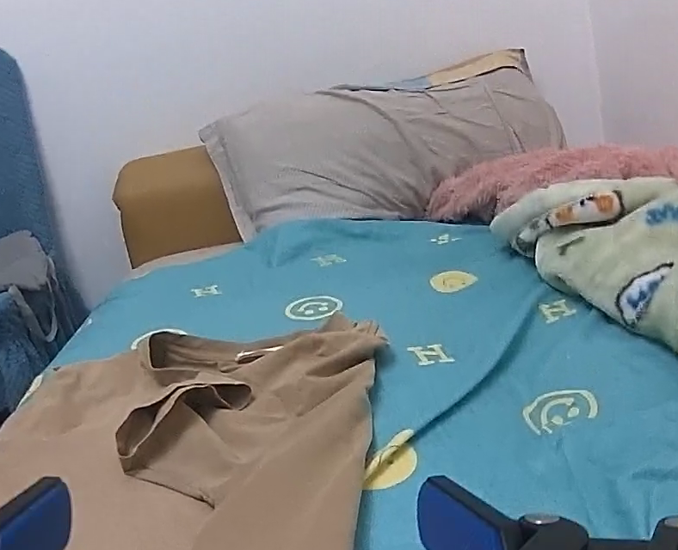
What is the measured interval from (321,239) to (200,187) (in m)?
0.322

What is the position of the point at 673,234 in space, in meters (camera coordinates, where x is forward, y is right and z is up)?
(0.670, 0.390, 0.054)

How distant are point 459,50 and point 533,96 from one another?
0.670ft

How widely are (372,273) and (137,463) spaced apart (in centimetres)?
51.5

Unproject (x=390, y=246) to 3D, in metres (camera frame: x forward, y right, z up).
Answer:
(1.054, 0.085, 0.048)

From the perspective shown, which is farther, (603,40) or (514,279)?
(603,40)

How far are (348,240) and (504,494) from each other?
659mm

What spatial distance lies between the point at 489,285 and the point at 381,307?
0.506 feet

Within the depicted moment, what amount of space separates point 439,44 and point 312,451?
1.101 metres

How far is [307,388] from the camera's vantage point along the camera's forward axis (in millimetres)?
569

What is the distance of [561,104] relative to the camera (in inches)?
54.23

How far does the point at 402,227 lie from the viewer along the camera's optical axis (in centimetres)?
108.6

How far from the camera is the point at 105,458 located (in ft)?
1.731

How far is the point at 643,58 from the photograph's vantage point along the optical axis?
114.8 cm

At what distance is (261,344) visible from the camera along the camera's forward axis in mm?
719

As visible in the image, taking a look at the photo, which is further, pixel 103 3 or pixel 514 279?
pixel 103 3

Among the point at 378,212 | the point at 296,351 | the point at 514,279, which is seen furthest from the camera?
the point at 378,212

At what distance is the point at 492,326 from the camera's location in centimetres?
72.3

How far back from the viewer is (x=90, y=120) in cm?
133.9

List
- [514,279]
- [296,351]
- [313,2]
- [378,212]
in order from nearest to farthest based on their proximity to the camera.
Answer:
[296,351] → [514,279] → [378,212] → [313,2]

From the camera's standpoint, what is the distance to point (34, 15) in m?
1.256

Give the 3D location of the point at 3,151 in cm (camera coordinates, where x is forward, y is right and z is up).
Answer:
(130.9, -75.9, 30.0)
